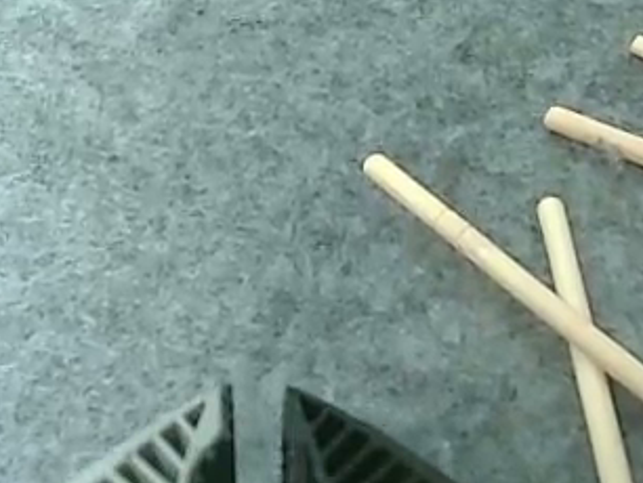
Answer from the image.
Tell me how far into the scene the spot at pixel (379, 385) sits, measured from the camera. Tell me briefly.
It's roughly 18.8 centimeters from the lens.
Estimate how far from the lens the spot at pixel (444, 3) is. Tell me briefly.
Depth: 23.1 centimeters.
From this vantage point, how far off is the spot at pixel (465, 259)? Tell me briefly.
The camera is 20.0 centimeters from the spot at pixel (465, 259).
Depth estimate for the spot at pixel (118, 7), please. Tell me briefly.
Roughly 23.3 centimeters.
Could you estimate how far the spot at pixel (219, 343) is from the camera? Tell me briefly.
Its depth is about 19.3 centimeters.
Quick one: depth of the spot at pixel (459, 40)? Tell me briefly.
The camera is 22.6 centimeters from the spot at pixel (459, 40).
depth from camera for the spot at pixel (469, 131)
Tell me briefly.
Looks like 21.5 centimeters.
